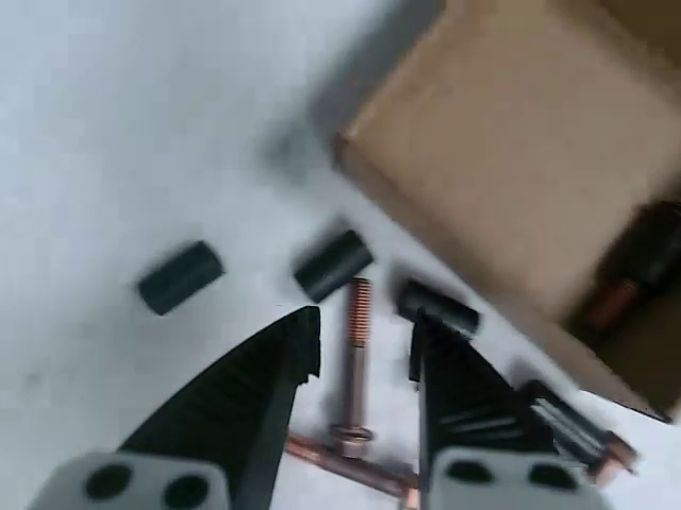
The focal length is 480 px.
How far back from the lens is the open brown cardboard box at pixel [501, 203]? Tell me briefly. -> That's 8.9 in.
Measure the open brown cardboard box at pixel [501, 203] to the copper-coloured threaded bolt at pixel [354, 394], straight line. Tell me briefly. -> ~4.4 in
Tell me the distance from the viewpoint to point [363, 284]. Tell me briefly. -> 8.4 in or so.
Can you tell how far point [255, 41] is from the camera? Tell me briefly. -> 8.8 in from the camera.
